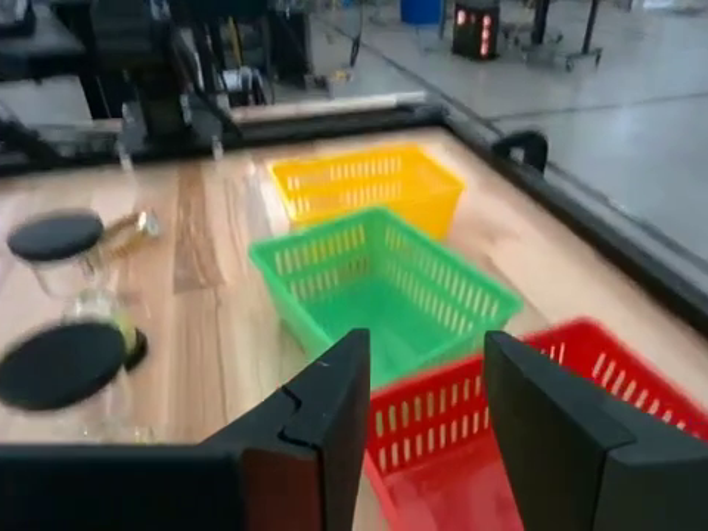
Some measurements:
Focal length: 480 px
does the camera sit more than 50 centimeters from the red tray seen at (453, 484)
Options: No | Yes
No
Quick one: depth of point (599, 129)?
Options: 109 centimeters | 185 centimeters | 313 centimeters
313 centimeters
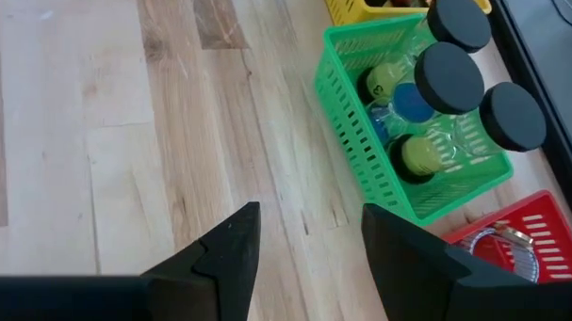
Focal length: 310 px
does the camera sit more than 40 centimeters from the green tray seen at (358, 134)
Options: No | Yes
No
Quick one: depth of point (359, 131)?
Options: 36 centimeters | 58 centimeters | 23 centimeters
23 centimeters
